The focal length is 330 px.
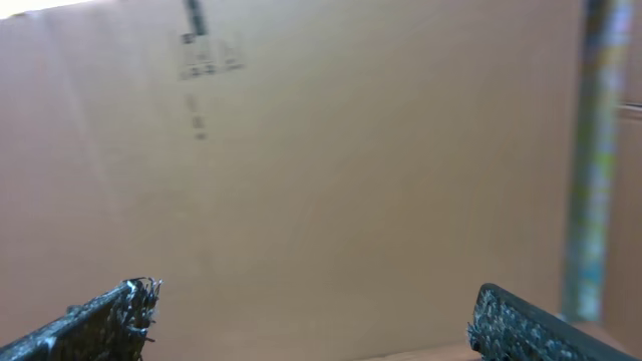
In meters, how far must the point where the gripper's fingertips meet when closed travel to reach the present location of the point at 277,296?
0.588

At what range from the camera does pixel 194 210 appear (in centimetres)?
58.9

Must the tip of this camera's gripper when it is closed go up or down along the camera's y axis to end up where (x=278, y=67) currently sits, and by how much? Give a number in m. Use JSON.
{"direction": "up", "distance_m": 0.213}

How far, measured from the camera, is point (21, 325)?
2.131ft

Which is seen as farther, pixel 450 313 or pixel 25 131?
pixel 450 313

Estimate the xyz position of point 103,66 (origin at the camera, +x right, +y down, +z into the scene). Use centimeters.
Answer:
(-34.3, -18.0, 51.6)

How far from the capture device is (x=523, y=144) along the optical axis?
0.562 meters

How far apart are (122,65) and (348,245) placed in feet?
1.604

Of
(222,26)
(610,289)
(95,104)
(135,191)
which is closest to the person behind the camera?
(222,26)

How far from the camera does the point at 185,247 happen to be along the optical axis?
0.610m

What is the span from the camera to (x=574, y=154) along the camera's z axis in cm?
56.9

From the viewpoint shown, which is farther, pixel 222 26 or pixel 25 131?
pixel 25 131

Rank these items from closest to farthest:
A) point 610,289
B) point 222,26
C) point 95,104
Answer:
point 222,26
point 95,104
point 610,289

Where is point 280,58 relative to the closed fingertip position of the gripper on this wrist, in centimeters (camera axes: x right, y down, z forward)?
(-6.0, -22.6, 42.1)

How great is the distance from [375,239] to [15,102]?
0.655 m

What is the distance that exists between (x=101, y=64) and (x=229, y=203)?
0.301 meters

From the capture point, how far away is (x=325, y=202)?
588 millimetres

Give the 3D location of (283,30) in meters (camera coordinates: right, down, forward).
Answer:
(-0.054, -0.230, 0.504)

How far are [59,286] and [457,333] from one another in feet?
2.636

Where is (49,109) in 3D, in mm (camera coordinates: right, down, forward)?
(-445, -115, 535)

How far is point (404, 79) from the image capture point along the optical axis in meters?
0.527

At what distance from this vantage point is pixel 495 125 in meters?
0.552

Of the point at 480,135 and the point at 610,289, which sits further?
the point at 610,289

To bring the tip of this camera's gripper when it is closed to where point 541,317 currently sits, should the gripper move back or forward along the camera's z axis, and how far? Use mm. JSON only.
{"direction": "back", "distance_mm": 24}

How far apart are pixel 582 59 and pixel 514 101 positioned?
12.1 cm

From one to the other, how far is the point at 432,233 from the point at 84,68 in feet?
2.157

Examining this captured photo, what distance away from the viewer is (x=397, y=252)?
61.9 cm
